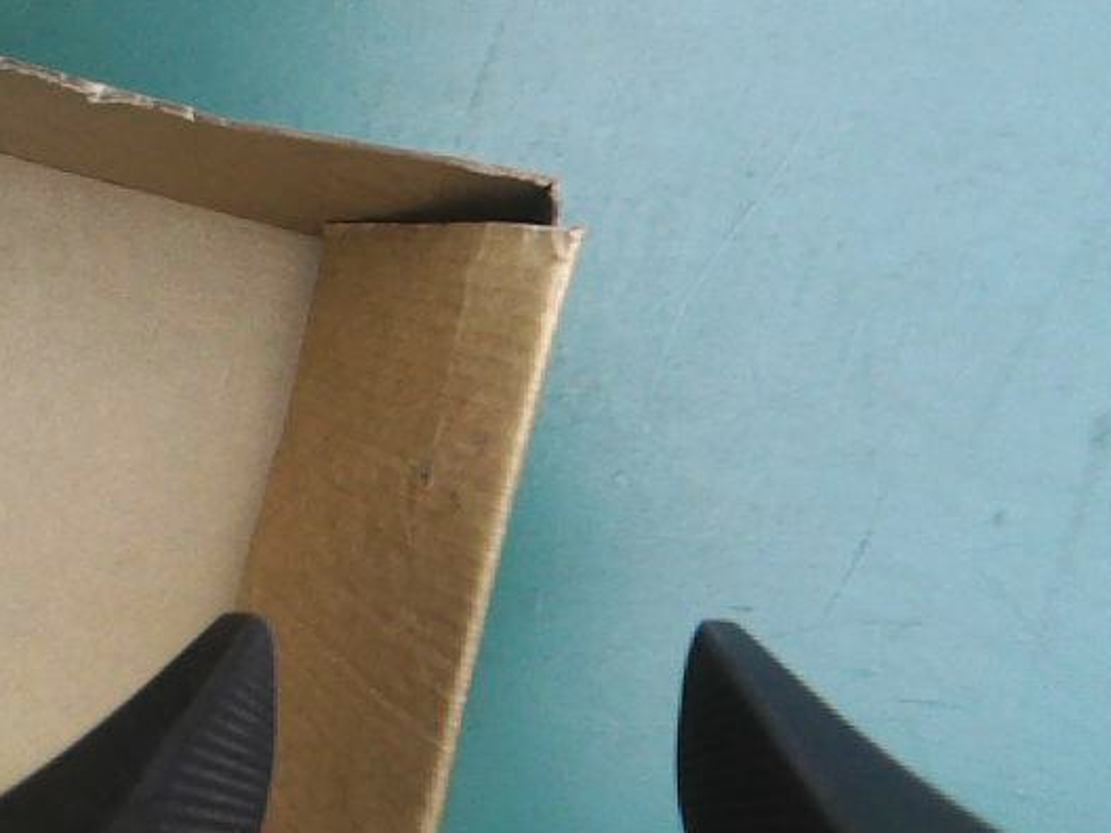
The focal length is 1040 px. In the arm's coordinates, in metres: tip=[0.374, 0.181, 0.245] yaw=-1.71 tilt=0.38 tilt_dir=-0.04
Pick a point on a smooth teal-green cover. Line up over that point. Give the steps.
Smooth teal-green cover: pixel (838, 425)
Spot straight below the gripper: (484, 611)
Offset right in the image ≈ 0.094 m
Offset up in the image ≈ 0.034 m
Image right, in the arm's axes = (cos(yaw), sin(yaw)) = (cos(-1.71), sin(-1.71)) = (-0.139, -0.990)
Image up, in the arm's axes = (-sin(yaw), cos(yaw)) = (0.990, -0.139)
Move = offset right × image right + offset up × image up = 0.094 × (-0.139, -0.990) + 0.034 × (0.990, -0.139) = (0.021, -0.098) m
Target = tip + move = (0.374, 0.181) + (0.021, -0.098) = (0.395, 0.083) m
Distance to move = √(0.021² + (-0.098)²) = 0.100 m
Lined up before the move (within 0.02 m)? 0.100 ≥ 0.02, so no
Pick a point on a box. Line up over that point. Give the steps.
Box: pixel (152, 367)
Spot straight below the gripper: (484, 611)
Offset right in the image ≈ -0.092 m
Offset up in the image ≈ 0.047 m
Image right, in the arm's axes = (cos(yaw), sin(yaw)) = (cos(-1.71), sin(-1.71)) = (-0.139, -0.990)
Image up, in the arm's axes = (-sin(yaw), cos(yaw)) = (0.990, -0.139)
Move = offset right × image right + offset up × image up = -0.092 × (-0.139, -0.990) + 0.047 × (0.990, -0.139) = (0.059, 0.085) m
Target = tip + move = (0.374, 0.181) + (0.059, 0.085) = (0.433, 0.266) m
Distance to move = √(0.059² + 0.085²) = 0.103 m
Lined up before the move (within 0.02 m)? 0.103 ≥ 0.02, so no
